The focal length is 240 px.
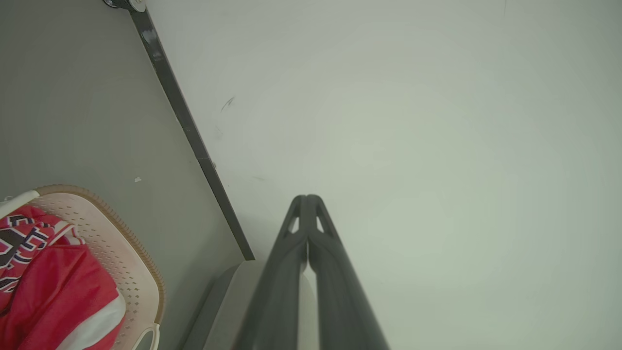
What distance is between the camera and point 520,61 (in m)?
0.528

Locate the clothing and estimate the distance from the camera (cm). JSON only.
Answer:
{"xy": [54, 287], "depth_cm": 28.1}

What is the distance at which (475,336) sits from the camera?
1.148 m

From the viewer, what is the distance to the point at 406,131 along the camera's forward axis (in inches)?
25.50

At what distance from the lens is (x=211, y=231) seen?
802 mm

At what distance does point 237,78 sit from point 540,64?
2.407ft

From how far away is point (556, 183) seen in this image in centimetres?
66.8

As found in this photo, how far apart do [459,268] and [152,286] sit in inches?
39.30

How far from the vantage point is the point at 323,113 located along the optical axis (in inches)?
25.48

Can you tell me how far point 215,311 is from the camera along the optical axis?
2.022 feet

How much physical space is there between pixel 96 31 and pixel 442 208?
1011 millimetres

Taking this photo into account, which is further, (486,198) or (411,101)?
(486,198)

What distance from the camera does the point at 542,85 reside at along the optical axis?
54.6 cm

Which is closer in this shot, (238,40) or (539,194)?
(238,40)

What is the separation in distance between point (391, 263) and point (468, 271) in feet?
0.965

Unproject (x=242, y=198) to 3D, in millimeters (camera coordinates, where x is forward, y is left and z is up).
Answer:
(840, 242, -106)

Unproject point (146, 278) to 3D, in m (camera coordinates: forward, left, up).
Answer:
(0.388, 0.274, -0.185)

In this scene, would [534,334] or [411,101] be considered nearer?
[411,101]
